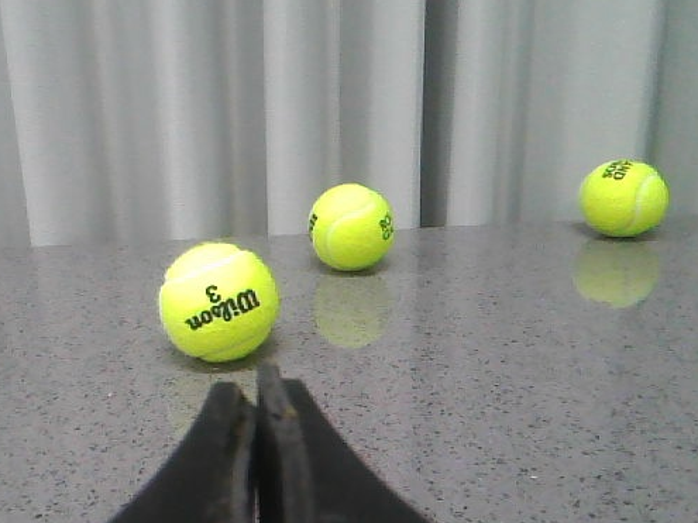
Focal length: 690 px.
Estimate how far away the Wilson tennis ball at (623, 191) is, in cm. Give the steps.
Real span ~ 6.4 cm
Endpoints: (623, 160), (623, 236)
Apparent span = 236 - 160 = 76 px
Distance from the camera = focal length * real span / apparent span = 690 * 6.4 / 76 = 58.1 cm
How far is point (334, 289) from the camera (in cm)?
50.8
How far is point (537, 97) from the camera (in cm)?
67.8
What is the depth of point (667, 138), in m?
0.699
